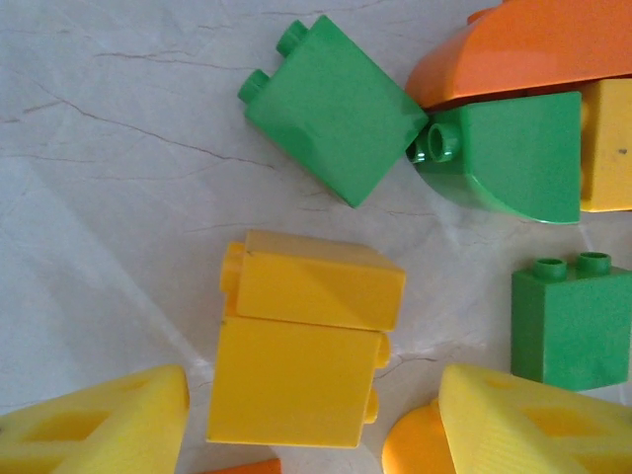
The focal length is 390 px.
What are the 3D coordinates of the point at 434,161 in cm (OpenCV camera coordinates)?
(3.3, -2.1, 10.4)

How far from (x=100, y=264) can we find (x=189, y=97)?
5.4 cm

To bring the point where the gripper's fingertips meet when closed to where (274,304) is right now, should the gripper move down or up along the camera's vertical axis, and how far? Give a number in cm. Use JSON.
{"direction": "up", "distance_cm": 2.0}

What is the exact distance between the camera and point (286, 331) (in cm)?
8.9

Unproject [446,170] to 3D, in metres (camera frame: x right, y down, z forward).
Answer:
(0.035, -0.017, 0.099)

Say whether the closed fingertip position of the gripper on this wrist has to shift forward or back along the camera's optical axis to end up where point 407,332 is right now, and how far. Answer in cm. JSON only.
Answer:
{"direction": "forward", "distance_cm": 3.6}

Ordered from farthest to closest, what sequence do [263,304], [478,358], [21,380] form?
[478,358] > [21,380] > [263,304]

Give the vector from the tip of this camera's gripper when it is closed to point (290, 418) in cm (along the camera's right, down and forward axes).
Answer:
(-0.6, 0.8, 0.0)

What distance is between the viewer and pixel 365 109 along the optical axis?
3.87 inches

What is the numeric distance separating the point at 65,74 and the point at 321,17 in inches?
2.70

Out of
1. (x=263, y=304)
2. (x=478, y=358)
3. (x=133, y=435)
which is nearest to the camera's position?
(x=133, y=435)

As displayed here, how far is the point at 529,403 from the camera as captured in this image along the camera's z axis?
7.0cm

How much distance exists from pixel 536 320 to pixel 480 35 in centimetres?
8.7

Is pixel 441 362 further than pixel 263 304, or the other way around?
pixel 441 362

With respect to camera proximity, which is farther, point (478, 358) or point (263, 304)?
point (478, 358)

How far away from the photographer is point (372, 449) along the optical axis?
0.442ft

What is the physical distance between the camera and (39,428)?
64mm

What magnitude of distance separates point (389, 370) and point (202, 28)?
11.9 cm

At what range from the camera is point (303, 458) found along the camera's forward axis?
0.432 ft

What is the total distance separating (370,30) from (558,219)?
72 mm

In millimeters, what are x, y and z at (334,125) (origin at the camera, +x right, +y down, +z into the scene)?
(6, -28, 98)

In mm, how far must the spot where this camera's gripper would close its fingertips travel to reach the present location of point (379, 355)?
18

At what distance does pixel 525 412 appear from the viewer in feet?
0.223

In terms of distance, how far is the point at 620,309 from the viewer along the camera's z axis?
0.121m

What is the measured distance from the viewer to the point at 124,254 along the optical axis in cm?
11.2

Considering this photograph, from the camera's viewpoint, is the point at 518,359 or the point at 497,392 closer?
the point at 497,392

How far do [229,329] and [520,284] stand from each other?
96 mm
